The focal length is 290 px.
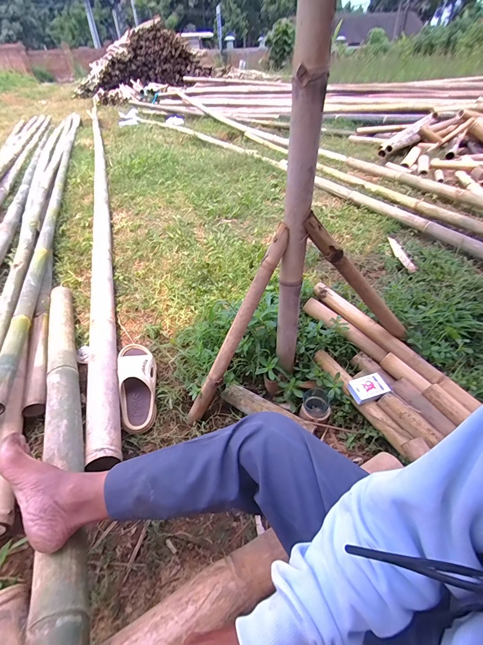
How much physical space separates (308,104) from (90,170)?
2.300 m

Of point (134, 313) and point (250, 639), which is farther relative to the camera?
point (134, 313)

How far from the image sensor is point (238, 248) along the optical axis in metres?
1.304

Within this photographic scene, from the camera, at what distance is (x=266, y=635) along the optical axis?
0.961ft

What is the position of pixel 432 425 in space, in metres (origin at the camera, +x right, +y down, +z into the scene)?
(0.470, 0.255, 0.723)

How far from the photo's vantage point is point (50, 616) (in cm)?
40.8

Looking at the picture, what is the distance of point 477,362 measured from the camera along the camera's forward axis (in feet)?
3.061

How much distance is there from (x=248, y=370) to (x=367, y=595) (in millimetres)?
623

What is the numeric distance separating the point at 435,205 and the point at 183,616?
1773mm

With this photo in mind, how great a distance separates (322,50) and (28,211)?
1.811 m

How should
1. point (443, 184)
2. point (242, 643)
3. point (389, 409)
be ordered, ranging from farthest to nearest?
1. point (443, 184)
2. point (389, 409)
3. point (242, 643)

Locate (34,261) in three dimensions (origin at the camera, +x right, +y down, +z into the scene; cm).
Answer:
(-86.6, -25.7, 122.6)

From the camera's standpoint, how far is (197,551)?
25.27 inches

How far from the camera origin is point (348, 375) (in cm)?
86.3

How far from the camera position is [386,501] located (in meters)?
0.306

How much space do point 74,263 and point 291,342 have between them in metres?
1.141

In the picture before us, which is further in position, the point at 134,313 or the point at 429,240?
the point at 429,240

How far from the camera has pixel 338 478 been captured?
43.7 cm

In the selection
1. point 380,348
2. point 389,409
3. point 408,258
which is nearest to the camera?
point 389,409

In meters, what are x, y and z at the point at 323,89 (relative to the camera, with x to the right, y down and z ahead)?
(0.132, -0.375, 0.473)

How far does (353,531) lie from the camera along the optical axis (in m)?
0.332

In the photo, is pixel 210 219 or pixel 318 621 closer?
pixel 318 621

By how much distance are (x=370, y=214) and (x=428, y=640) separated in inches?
62.77
